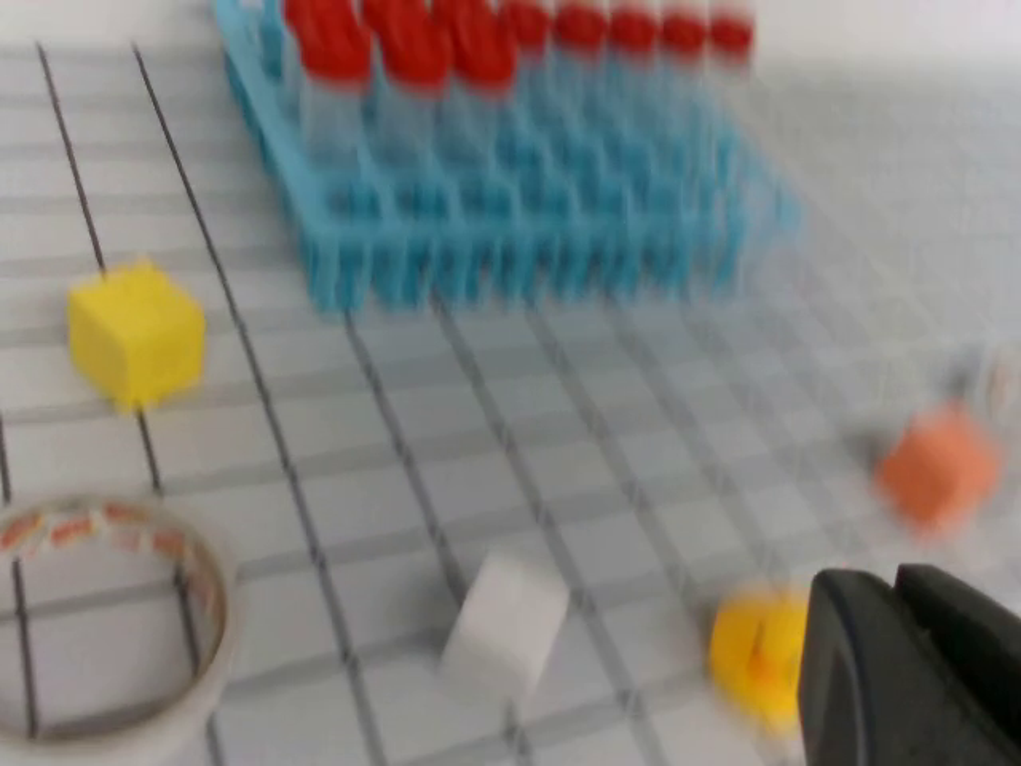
Operator: What is the position of the tape roll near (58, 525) expressed in the camera frame? Axes: x right, y down, z forward. Answer in inches.
Robot: (-6.2, 1.8, 13.4)
Operator: What is the position of the yellow rubber duck in inches, measured from the camera along the axes x right, y down, z forward?
Robot: (3.7, 3.9, 14.9)
